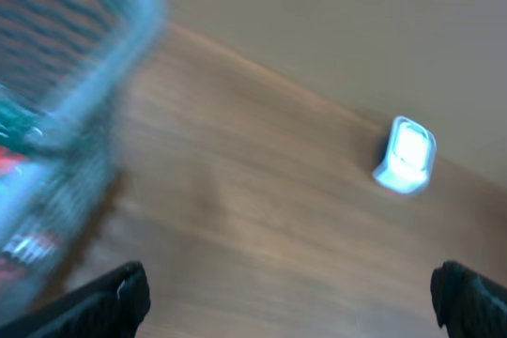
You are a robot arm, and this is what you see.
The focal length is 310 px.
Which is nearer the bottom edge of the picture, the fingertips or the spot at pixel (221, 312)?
the spot at pixel (221, 312)
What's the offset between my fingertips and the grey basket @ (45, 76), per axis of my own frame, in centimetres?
27.7 centimetres to the left; 1.8 centimetres up; 27.4 centimetres forward
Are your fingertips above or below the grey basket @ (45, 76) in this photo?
below
